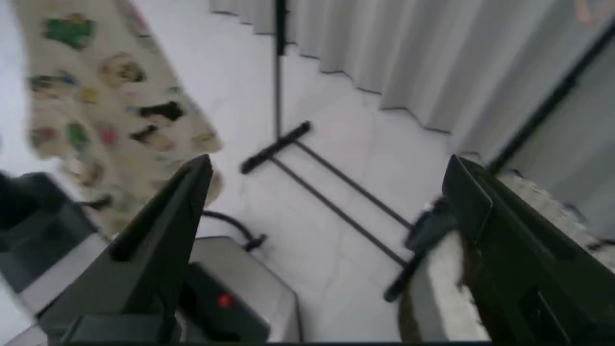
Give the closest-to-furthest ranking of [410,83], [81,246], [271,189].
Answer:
[81,246] → [271,189] → [410,83]

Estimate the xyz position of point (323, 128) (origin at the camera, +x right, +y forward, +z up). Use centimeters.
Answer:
(9.1, 146.5, 21.3)

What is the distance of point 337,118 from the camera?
151.4 centimetres

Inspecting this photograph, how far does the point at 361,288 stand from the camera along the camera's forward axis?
1018 mm

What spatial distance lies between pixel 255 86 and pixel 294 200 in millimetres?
718

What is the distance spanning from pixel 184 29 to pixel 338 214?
60.63 inches

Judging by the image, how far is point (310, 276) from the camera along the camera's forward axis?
1031mm

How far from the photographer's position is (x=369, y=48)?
146.7 cm

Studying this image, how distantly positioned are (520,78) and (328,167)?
2.542 ft

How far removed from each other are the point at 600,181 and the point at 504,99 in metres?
0.448

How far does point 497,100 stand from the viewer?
116.3 centimetres

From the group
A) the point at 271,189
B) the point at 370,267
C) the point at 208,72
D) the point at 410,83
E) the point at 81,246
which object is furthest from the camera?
the point at 208,72

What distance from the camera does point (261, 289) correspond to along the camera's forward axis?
74.3cm

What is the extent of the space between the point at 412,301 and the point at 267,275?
0.412 metres

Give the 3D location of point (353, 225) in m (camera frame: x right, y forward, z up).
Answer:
(0.183, 1.153, -0.195)

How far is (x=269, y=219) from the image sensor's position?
3.765 feet

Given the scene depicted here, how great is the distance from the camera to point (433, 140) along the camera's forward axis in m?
1.459

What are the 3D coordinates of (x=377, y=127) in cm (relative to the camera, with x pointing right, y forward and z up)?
(35.4, 149.3, 22.2)

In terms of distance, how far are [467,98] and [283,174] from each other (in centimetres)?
84.1

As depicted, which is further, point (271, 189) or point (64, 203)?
point (271, 189)

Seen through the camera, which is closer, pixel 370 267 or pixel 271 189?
pixel 370 267

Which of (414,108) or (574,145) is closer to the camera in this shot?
(574,145)

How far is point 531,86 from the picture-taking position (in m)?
1.074
